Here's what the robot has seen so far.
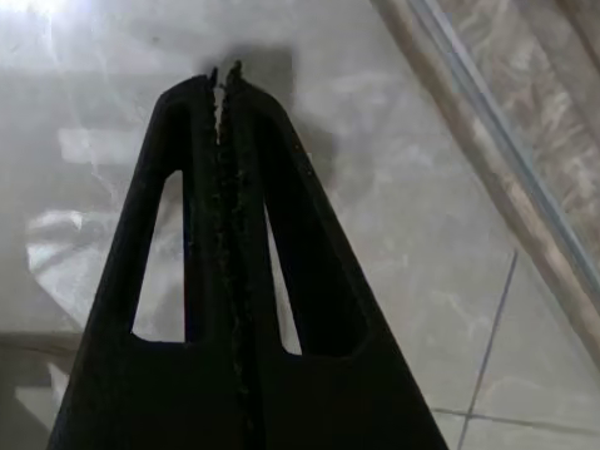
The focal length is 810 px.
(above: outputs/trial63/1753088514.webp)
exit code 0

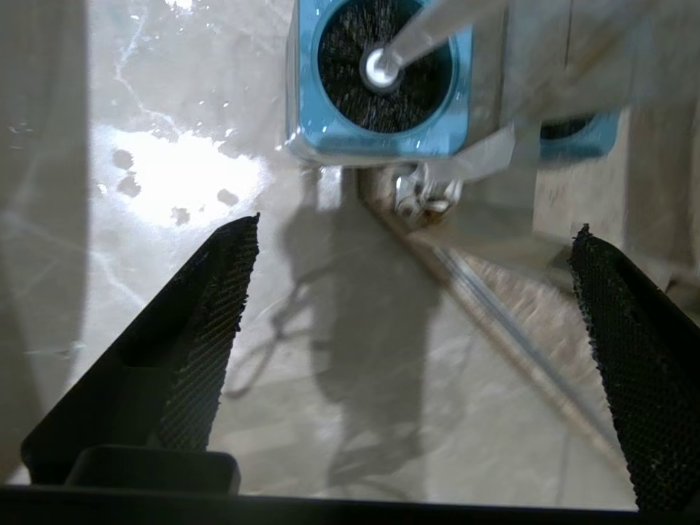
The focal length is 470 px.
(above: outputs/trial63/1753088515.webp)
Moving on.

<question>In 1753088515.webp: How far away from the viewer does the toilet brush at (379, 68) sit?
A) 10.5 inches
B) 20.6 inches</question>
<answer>A) 10.5 inches</answer>
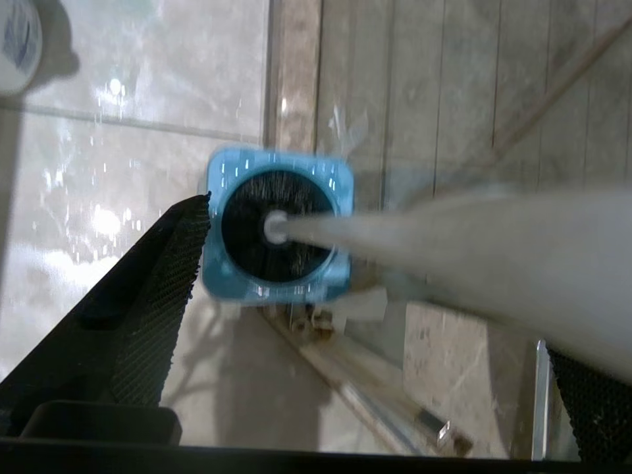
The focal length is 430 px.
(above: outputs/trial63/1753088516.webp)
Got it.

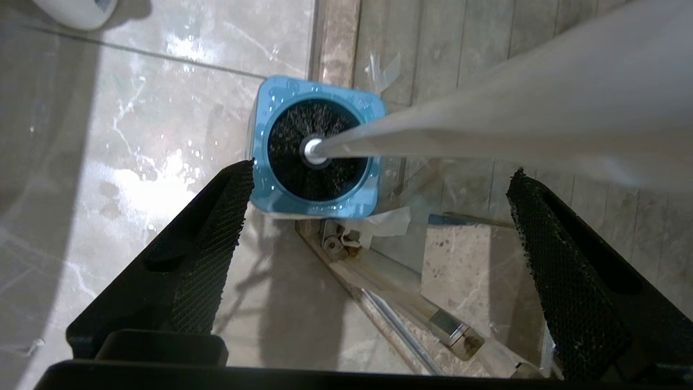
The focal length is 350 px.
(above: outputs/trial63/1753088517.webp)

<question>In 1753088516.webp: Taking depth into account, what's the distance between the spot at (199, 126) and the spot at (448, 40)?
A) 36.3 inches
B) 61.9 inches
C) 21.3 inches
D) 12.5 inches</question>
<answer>D) 12.5 inches</answer>
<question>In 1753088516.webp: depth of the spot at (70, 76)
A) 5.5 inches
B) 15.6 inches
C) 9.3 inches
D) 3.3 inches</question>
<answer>B) 15.6 inches</answer>
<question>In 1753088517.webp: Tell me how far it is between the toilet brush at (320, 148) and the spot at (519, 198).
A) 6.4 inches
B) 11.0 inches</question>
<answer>A) 6.4 inches</answer>
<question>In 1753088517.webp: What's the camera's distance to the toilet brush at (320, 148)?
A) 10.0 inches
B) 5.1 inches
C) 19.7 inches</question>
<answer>A) 10.0 inches</answer>
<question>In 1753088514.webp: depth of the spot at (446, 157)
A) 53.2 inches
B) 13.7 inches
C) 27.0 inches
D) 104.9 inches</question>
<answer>C) 27.0 inches</answer>
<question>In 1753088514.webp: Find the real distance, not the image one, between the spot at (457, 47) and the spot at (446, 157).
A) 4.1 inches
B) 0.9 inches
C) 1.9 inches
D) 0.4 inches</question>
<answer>A) 4.1 inches</answer>
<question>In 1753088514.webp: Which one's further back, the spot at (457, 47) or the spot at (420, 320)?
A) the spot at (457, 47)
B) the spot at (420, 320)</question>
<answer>B) the spot at (420, 320)</answer>
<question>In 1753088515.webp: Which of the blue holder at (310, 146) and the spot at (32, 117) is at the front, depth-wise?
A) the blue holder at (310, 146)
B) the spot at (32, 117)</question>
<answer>A) the blue holder at (310, 146)</answer>
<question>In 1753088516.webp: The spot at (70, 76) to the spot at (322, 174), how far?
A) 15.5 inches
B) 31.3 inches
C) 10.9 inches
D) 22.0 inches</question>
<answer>C) 10.9 inches</answer>
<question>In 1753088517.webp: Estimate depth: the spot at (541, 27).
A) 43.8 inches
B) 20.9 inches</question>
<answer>B) 20.9 inches</answer>
